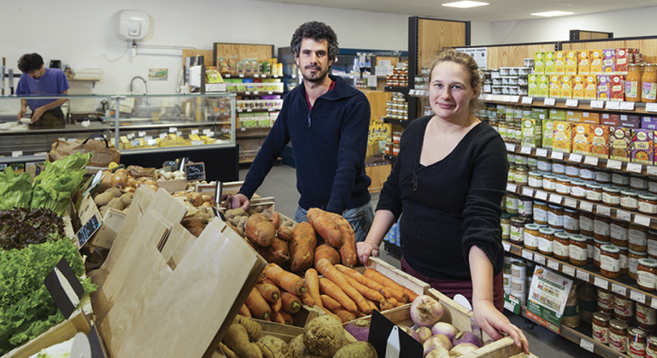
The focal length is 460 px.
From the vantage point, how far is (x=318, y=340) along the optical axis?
3.63 ft

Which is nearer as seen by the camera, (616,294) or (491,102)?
(616,294)

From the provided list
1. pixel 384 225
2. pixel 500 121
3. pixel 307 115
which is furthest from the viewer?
pixel 500 121

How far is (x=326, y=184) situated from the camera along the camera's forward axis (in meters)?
2.27

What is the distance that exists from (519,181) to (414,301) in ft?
7.68

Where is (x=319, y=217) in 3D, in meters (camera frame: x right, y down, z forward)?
(-0.03, 0.15, 1.79)

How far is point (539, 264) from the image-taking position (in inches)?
130

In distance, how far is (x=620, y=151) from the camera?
2.79 m

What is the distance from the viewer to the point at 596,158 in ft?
9.45

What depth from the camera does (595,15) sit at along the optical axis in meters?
11.9

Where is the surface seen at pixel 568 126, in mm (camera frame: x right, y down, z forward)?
(1613, -352, 3094)

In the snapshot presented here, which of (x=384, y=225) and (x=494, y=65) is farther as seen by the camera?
(x=494, y=65)

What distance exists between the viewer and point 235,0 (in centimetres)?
938

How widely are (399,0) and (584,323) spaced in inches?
322

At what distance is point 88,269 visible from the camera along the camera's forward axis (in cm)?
171

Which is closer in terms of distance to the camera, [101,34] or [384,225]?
[384,225]

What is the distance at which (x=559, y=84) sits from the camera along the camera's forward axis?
309 cm

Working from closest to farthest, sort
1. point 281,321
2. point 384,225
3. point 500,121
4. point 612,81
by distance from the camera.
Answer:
point 281,321 < point 384,225 < point 612,81 < point 500,121

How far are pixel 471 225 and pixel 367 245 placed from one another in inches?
17.4

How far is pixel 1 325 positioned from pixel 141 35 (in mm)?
8174

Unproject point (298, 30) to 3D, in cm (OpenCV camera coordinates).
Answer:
(-14, -69, 212)

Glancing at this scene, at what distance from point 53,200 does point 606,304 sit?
3.22 metres

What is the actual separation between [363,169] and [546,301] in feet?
6.05
